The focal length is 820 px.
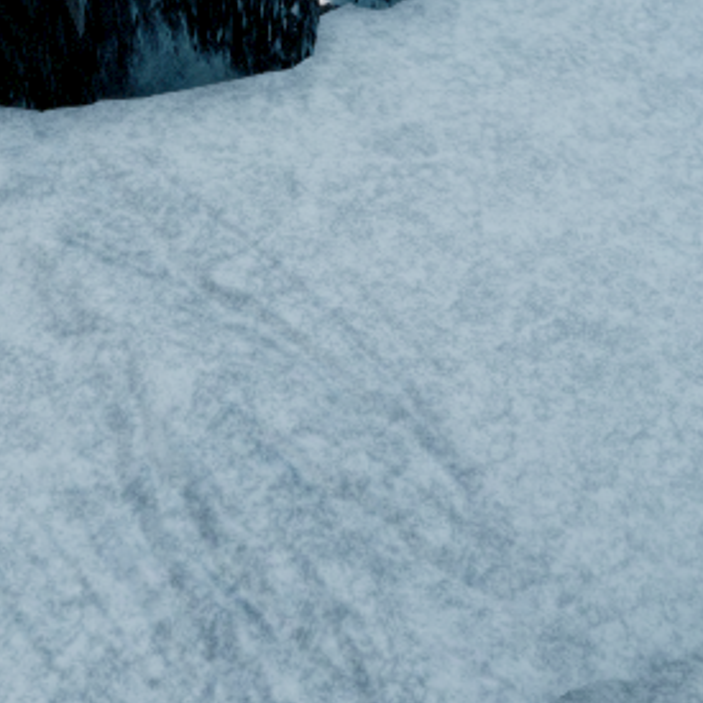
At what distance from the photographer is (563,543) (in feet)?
10.3

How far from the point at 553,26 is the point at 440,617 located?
10.4 feet

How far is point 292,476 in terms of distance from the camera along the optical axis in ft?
9.44

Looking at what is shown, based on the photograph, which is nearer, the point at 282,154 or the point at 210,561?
the point at 210,561

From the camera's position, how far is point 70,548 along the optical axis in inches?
99.8

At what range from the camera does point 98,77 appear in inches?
124

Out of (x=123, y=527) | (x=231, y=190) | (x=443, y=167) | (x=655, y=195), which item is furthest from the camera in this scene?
(x=655, y=195)

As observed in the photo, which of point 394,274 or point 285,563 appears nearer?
point 285,563

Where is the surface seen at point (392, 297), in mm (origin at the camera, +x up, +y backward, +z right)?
(228, -3354, 139)

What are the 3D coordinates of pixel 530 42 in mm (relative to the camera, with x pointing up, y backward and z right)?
(1628, -4378, 902)

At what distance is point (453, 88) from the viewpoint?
13.1ft

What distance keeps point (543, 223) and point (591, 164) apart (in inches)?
19.9

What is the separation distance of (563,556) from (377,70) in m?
2.24

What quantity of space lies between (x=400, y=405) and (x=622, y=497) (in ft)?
2.74

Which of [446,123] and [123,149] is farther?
[446,123]

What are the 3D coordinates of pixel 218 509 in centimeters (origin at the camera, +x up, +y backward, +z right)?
(-51, -273, -45)

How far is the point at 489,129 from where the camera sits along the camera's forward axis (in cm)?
395

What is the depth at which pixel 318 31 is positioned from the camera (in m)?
3.87

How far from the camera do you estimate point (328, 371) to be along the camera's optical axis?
3.11 meters

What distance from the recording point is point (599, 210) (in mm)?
3915

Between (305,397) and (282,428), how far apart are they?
0.52 ft

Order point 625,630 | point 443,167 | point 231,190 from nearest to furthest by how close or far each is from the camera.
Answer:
point 625,630, point 231,190, point 443,167

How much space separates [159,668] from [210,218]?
64.5 inches
